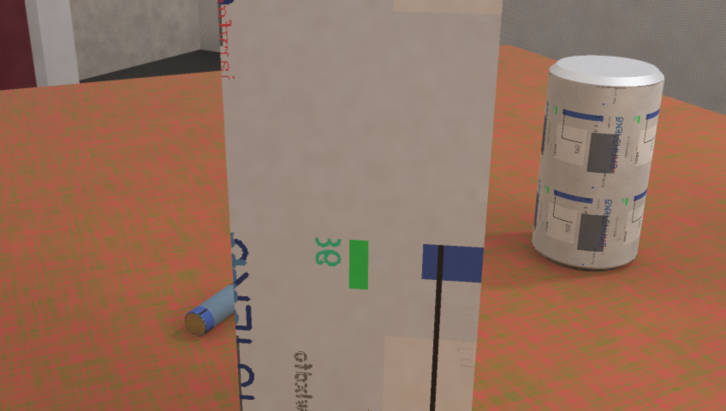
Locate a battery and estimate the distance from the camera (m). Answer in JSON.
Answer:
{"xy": [211, 312], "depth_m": 0.429}

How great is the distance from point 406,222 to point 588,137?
254 millimetres

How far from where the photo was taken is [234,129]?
0.243 meters

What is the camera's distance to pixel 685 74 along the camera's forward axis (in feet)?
10.516

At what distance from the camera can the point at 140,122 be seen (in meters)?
0.782

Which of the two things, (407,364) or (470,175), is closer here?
(470,175)

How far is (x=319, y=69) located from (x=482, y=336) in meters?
0.239

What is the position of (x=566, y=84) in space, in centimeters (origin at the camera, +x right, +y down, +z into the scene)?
(11.7, -7.0, 47.0)

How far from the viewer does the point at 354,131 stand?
0.239m

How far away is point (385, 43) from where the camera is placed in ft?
0.749

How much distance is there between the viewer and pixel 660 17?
3183 mm

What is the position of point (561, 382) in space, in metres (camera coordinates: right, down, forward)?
(0.096, 0.086, 0.395)

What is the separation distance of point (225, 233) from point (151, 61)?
12.497ft

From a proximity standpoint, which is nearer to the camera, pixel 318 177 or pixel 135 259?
pixel 318 177

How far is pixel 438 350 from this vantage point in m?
0.264

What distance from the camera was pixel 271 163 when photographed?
24.6 cm

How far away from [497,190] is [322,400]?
1.245ft

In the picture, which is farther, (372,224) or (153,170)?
(153,170)
